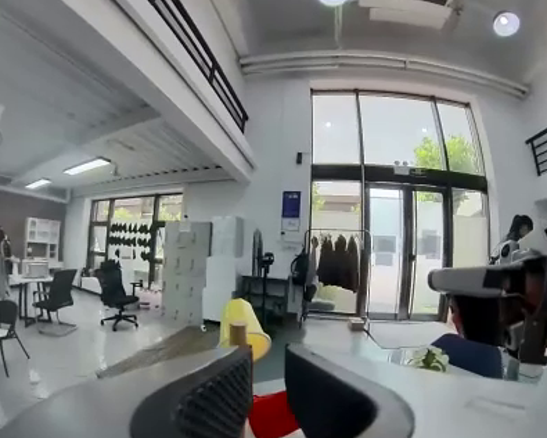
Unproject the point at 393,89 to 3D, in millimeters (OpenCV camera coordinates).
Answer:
(2507, -2767, 3754)

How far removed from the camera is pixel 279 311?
2.961m

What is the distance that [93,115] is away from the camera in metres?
1.909

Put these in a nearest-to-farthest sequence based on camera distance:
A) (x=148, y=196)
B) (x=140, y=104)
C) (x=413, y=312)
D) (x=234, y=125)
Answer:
1. (x=140, y=104)
2. (x=234, y=125)
3. (x=413, y=312)
4. (x=148, y=196)

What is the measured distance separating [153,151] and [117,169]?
648 millimetres

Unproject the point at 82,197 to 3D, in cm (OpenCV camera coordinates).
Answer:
(-521.1, -72.5, 452.6)

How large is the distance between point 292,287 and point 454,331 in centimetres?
275.9

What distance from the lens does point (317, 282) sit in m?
3.022

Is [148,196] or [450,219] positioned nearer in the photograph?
[450,219]

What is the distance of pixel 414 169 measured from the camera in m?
3.440

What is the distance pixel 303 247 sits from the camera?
333.9cm

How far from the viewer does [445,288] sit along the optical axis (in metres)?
0.171

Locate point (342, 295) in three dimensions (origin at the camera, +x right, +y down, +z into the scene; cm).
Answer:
(123.3, 134.1, 342.4)

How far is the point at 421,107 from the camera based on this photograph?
3.662 meters

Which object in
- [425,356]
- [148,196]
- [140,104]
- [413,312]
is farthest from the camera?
[148,196]

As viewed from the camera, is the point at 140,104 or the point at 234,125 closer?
the point at 140,104

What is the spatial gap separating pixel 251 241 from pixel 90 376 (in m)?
2.900

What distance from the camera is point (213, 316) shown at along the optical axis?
9.532 feet

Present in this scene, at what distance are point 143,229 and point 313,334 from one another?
13.843 feet

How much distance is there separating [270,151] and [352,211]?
180.6cm

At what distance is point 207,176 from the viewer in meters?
3.817

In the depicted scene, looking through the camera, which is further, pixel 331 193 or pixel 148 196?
pixel 148 196

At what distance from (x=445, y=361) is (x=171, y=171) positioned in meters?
4.572
